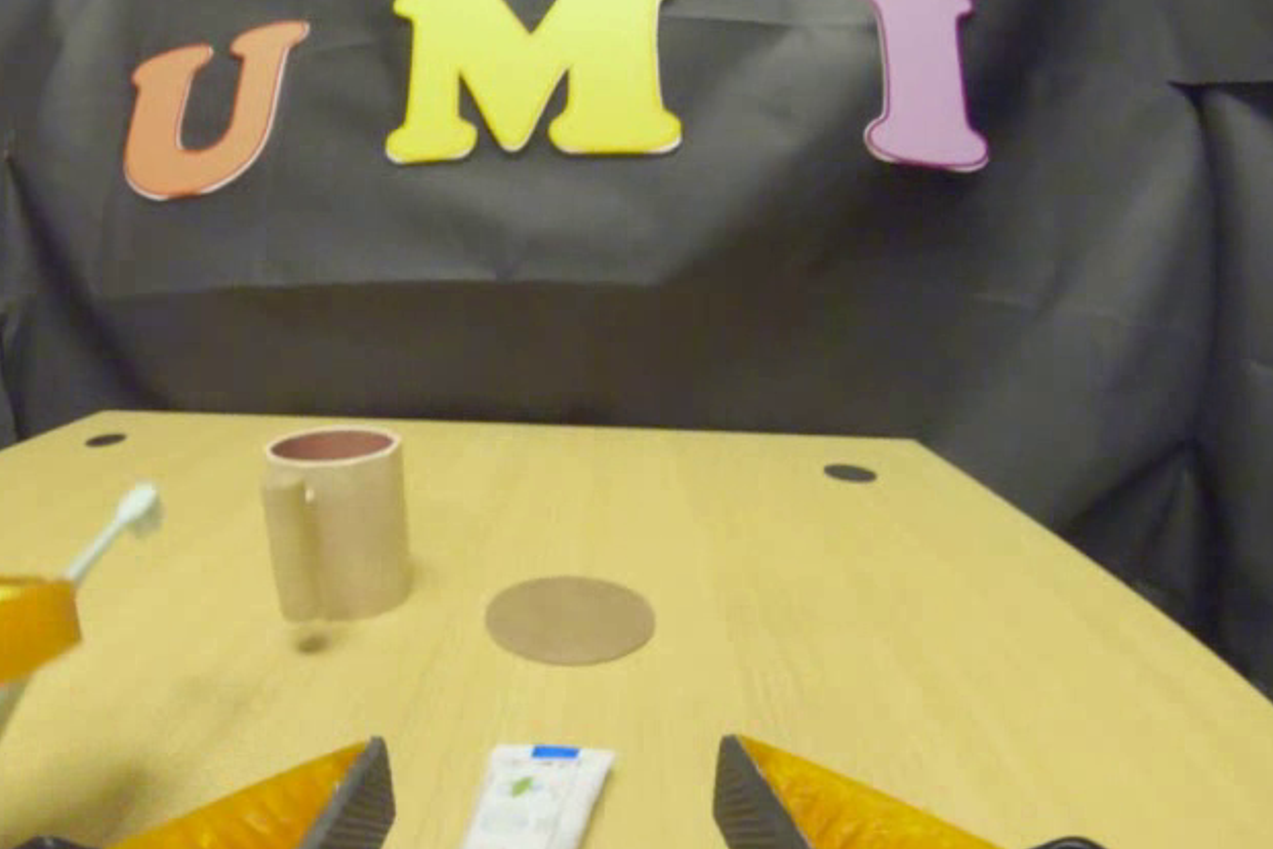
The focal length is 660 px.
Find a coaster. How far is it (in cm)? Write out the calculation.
Position in the image: (572, 622)
Edges: (486, 620), (654, 620)
Span in pixels = 654 - 486 = 168 px
True span: about 9.4 cm
Distance = focal length * true span / span in pixels = 660 * 9.4 / 168 = 36.9 cm
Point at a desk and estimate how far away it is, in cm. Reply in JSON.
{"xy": [890, 667], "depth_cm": 29.8}
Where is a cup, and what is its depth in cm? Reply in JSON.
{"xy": [335, 523], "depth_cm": 33.3}
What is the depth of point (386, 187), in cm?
72.1
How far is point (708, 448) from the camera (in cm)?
70.5
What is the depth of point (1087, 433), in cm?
62.5
